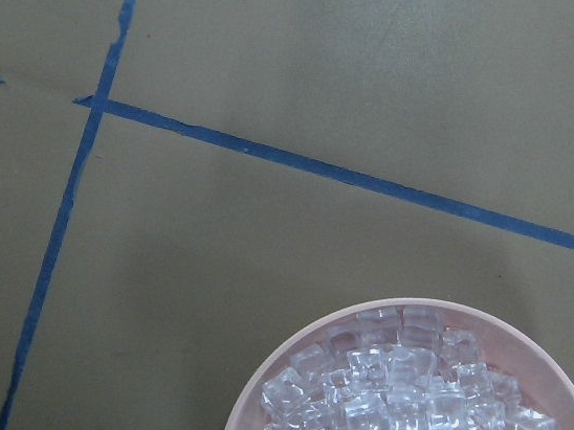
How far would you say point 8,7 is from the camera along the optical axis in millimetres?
367

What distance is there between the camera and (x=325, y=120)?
35.2 centimetres

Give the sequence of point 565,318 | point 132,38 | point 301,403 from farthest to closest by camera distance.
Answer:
point 132,38 → point 565,318 → point 301,403

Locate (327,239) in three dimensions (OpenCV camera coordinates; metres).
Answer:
(0.029, 0.017, 0.350)

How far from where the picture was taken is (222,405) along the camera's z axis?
0.351 m

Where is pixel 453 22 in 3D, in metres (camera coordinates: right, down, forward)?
(0.120, -0.139, 0.348)

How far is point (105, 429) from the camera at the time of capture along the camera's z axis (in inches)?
14.01

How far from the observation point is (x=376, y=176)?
34.9 cm

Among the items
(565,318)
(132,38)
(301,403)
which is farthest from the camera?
(132,38)

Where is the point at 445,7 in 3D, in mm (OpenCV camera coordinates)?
(115, -150, 349)

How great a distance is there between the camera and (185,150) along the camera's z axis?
1.172ft

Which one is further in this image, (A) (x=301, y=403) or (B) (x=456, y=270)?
(B) (x=456, y=270)

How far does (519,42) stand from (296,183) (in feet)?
0.620

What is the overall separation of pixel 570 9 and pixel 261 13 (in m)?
0.222

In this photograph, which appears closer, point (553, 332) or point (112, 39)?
point (553, 332)

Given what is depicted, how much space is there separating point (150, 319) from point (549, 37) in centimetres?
35.4

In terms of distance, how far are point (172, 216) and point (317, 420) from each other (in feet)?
0.569

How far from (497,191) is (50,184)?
32.5 cm

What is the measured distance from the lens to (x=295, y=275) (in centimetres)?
35.1

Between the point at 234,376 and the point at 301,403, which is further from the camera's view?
the point at 234,376

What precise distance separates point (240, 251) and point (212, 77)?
0.129 metres

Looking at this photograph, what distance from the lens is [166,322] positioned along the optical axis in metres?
0.355

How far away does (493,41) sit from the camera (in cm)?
34.6
